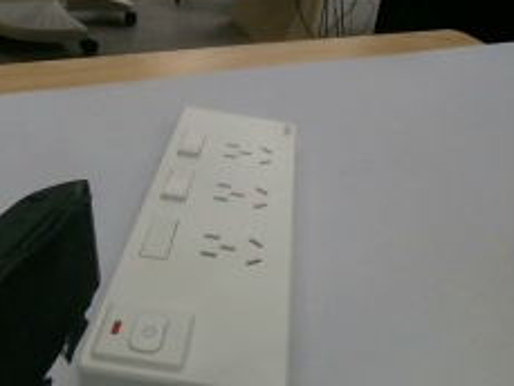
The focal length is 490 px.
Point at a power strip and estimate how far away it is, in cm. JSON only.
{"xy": [182, 355], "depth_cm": 20.2}
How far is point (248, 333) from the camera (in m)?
0.217
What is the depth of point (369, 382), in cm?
23.2
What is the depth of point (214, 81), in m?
0.454
